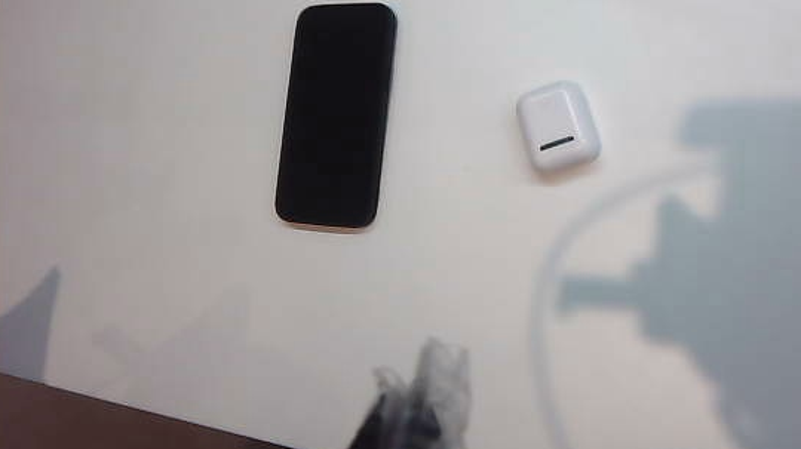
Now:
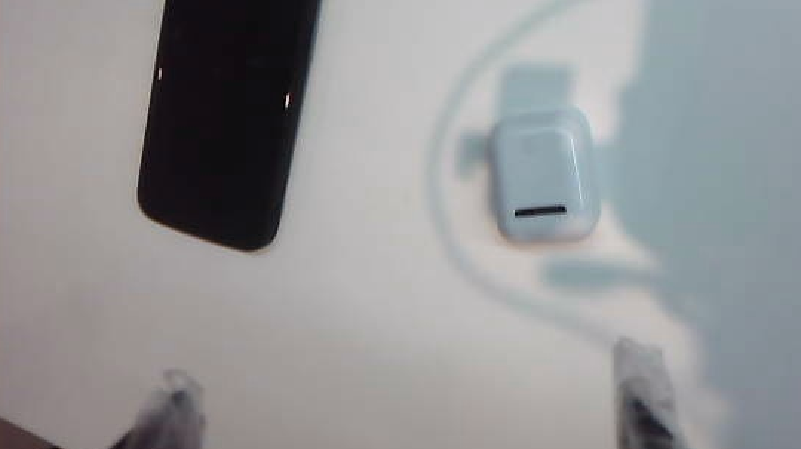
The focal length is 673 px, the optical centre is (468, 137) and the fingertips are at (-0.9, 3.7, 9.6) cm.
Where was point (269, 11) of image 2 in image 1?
[361, 63]
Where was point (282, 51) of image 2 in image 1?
[372, 87]
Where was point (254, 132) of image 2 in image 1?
[356, 145]
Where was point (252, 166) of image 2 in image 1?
[356, 168]
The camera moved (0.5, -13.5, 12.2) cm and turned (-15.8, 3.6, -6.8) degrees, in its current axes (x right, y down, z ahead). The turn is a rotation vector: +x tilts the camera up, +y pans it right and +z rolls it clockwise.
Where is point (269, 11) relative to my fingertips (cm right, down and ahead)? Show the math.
Match in image 1: (361, 63)
Lens distortion: small
Corrected for the turn = (361, 63) rotated by (15.8, -3.6, 6.8) degrees = (329, -154)
Shift in y = -154 - 11 = -165 px
Pixels from centre = -154 - 137 = -291 px
Depth = (focal length * move down - pixels from centre * move ahead) / shift = (673 * (-13.5) - (-291) * 12.2) / (-165) = (-9085.5 - (-3550.2)) / (-165) = -5535.3 / (-165) = 33.5 cm
Right of the camera = (x - centre x) * depth / focal length = (269 - 468) * 33.5 / 673 = -9.9 cm
Down from the camera = (y - centre y) * depth / focal length = (11 - 137) * 33.5 / 673 = -6.3 cm
From the fingertips = (right, down, depth) - fingertips = (-9.9, -6.3, 33.5) - (-0.9, 3.7, 9.6) = (-9.0, -10.0, 23.9) cm
Between the fingers? no
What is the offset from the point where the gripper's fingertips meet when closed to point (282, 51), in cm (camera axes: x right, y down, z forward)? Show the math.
Match in image 1: (372, 87)
Lens distortion: small
Corrected for the turn = (372, 87) rotated by (15.8, -3.6, 6.8) degrees = (339, -125)
Shift in y = -125 - 51 = -176 px
Pixels from centre = -125 - 137 = -262 px
Depth = (focal length * move down - pixels from centre * move ahead) / shift = (673 * (-13.5) - (-262) * 12.2) / (-176) = (-9085.5 - (-3196.4)) / (-176) = -5889.1 / (-176) = 33.5 cm
Right of the camera = (x - centre x) * depth / focal length = (282 - 468) * 33.5 / 673 = -9.3 cm
Down from the camera = (y - centre y) * depth / focal length = (51 - 137) * 33.5 / 673 = -4.3 cm
From the fingertips = (right, down, depth) - fingertips = (-9.3, -4.3, 33.5) - (-0.9, 3.7, 9.6) = (-8.4, -8.0, 23.9) cm
Between the fingers? no
